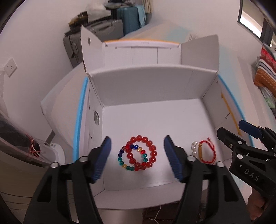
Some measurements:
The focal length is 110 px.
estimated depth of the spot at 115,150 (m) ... 0.230
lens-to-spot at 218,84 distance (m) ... 0.222
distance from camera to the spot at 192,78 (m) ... 0.231
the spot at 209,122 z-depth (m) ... 0.265
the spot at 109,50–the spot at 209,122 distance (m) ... 0.434
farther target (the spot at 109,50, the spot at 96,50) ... spot at 109,50
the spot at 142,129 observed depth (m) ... 0.256
